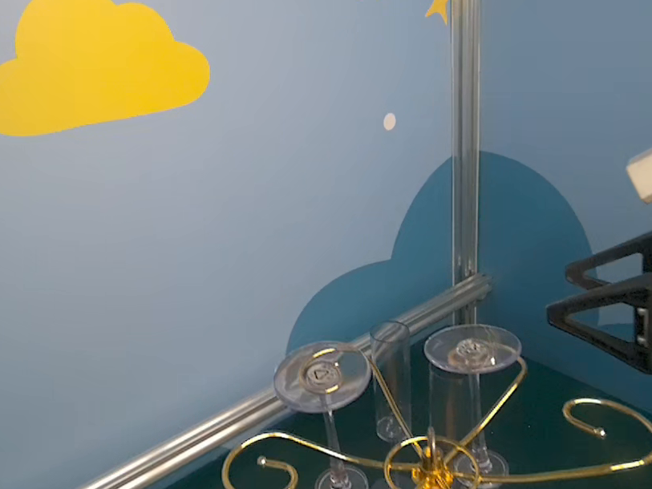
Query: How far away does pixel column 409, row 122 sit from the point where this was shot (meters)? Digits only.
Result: 0.902
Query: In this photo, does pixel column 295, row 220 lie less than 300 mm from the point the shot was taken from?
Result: No.
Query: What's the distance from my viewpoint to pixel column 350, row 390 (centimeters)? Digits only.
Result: 36.0
